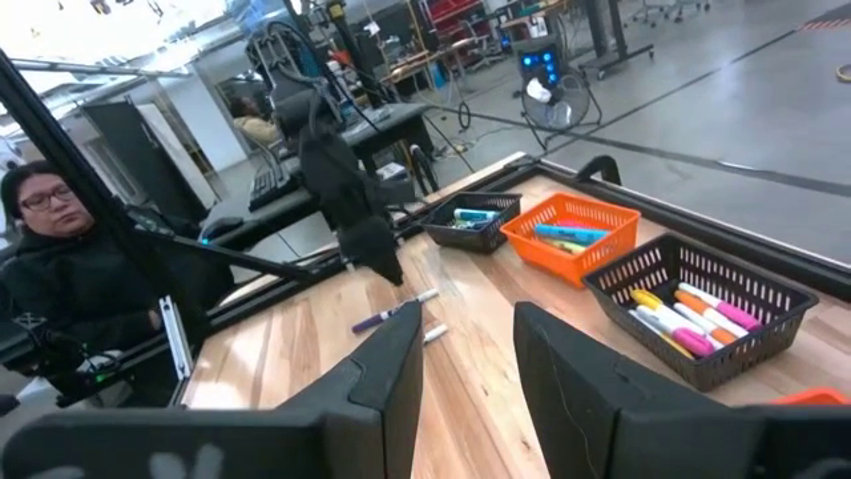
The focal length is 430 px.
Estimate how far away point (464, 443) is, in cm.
39.4
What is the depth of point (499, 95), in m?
4.640
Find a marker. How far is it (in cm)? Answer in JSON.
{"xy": [728, 310], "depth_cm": 38.8}
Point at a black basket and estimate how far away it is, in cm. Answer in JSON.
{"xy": [672, 260], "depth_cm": 45.4}
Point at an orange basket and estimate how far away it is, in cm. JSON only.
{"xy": [563, 206], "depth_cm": 62.5}
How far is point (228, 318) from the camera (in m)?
0.810
